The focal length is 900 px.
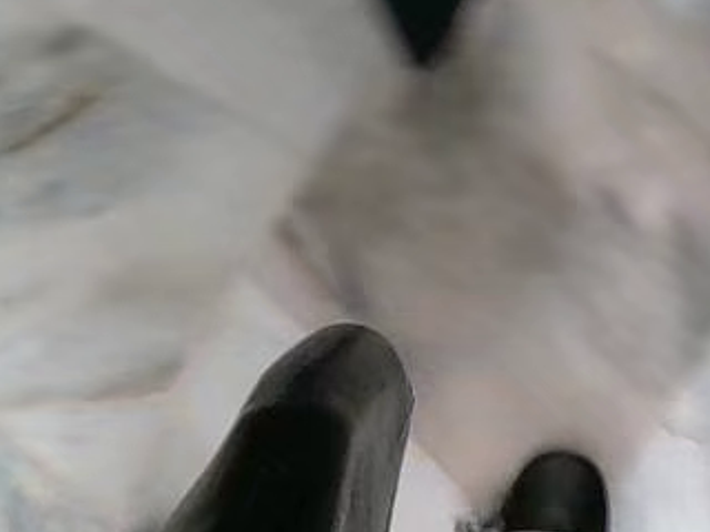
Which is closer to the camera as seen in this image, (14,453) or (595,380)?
(595,380)

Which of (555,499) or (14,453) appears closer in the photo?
(555,499)

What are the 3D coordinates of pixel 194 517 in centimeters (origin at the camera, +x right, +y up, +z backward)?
(-1.2, -1.8, -6.6)

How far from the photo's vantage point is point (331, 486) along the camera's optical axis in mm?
68

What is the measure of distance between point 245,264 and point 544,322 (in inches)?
8.88

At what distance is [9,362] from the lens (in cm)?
73.0

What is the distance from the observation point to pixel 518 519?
57.1 centimetres

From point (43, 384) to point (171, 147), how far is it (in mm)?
211

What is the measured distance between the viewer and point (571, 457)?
1.930 feet

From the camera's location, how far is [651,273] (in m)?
0.59

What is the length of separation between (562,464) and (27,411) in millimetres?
414

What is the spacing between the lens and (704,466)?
0.57 m

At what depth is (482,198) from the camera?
0.63 meters

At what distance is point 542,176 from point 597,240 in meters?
0.06

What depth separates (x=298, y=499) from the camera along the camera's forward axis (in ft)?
0.21

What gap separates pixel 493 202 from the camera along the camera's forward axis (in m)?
0.62

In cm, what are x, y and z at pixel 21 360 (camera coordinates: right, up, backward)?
(-26.1, -7.6, -72.7)

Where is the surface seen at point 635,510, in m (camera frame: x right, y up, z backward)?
(0.188, -0.164, -0.577)

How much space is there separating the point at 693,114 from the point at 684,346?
15.8 cm

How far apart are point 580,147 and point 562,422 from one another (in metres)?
0.19
